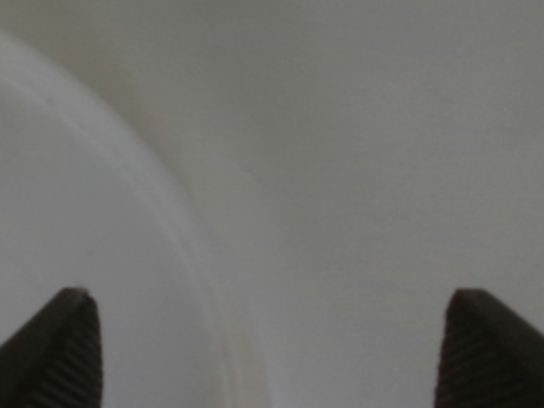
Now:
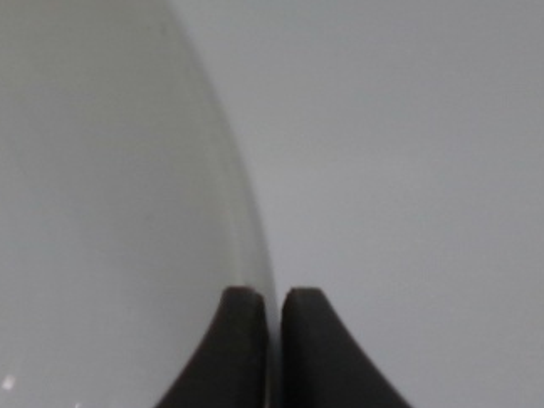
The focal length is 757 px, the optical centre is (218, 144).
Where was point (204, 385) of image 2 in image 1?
on the gripper
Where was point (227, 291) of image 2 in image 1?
on the gripper
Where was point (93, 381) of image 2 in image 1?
out of view
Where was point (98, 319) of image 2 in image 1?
out of view
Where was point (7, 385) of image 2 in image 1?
out of view
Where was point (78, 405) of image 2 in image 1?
out of view
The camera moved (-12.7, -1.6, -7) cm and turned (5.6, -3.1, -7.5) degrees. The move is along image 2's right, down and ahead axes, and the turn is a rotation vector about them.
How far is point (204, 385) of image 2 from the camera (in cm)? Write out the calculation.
Match in image 1: it moves with the camera, so can't triangulate
Estimated depth ≈ 8.6 cm
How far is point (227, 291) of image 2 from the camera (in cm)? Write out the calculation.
Match in image 1: it moves with the camera, so can't triangulate
Estimated depth ≈ 11.9 cm
